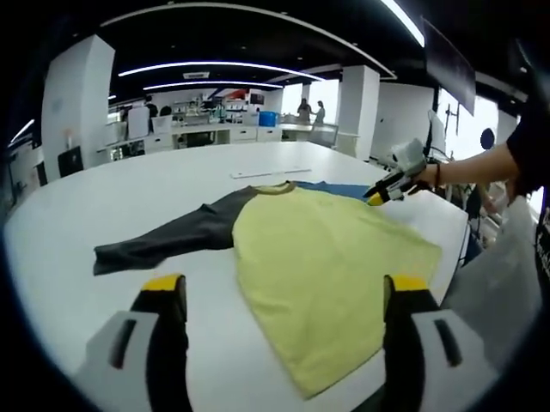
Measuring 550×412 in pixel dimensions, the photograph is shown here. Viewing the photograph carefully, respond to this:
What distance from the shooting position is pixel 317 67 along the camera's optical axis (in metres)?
4.479

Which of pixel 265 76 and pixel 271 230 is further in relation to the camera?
pixel 265 76

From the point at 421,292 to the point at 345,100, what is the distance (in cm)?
522.9

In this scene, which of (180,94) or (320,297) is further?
(180,94)

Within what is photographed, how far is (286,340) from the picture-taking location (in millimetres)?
149

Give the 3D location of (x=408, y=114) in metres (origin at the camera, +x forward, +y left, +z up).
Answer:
(3.764, -3.533, 2.464)

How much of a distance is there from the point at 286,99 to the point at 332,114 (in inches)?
88.39

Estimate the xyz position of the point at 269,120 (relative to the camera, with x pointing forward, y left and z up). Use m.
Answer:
(2.712, 0.221, 1.311)

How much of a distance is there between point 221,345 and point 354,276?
7.82 inches

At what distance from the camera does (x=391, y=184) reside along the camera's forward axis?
15.21 inches

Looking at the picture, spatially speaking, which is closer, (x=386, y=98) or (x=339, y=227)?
(x=339, y=227)

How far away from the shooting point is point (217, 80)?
17.275 feet

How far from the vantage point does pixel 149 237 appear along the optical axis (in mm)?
254

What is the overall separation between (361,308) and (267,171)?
1.714 ft

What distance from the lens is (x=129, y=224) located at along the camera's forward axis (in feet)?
0.912

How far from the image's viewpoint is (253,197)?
0.421 meters

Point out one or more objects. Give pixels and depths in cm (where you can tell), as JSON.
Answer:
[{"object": "shirt", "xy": [322, 283], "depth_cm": 22.3}, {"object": "big white table", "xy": [103, 210]}]

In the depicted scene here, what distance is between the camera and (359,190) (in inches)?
20.88
